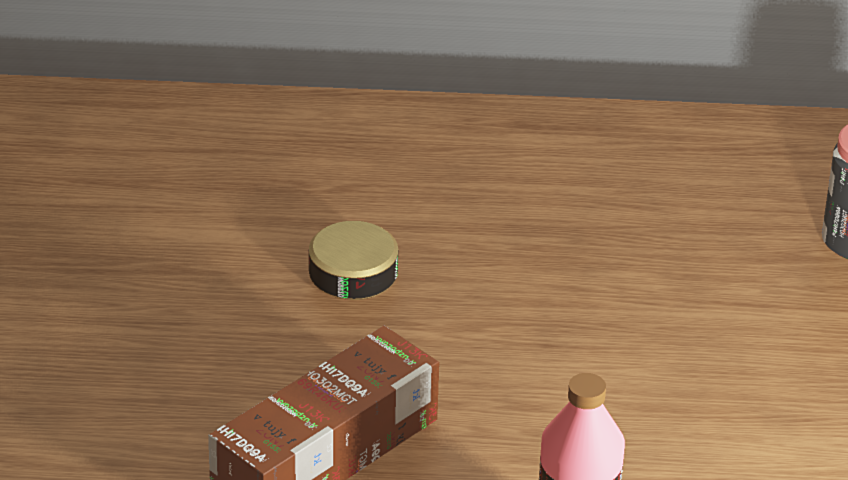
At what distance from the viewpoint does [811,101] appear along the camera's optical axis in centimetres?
301.6

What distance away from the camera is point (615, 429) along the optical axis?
224.3cm

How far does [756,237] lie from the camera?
269.7 cm

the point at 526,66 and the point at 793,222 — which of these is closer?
the point at 793,222

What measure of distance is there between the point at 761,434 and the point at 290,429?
0.432m

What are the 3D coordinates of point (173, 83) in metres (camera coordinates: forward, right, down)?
(2.878, -0.261, -0.163)

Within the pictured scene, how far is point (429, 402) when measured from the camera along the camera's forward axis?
8.056 feet

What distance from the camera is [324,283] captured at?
102.46 inches

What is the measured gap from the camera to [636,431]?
2.473m

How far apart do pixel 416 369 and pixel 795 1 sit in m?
0.746

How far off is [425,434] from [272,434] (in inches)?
6.67

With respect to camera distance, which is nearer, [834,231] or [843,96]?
[834,231]

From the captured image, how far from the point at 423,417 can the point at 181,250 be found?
34.2 centimetres

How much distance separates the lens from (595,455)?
2.227m

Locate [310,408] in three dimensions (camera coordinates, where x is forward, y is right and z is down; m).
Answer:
(2.383, -0.098, 0.145)

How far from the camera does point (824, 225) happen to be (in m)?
2.679

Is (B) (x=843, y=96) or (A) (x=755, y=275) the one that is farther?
(B) (x=843, y=96)
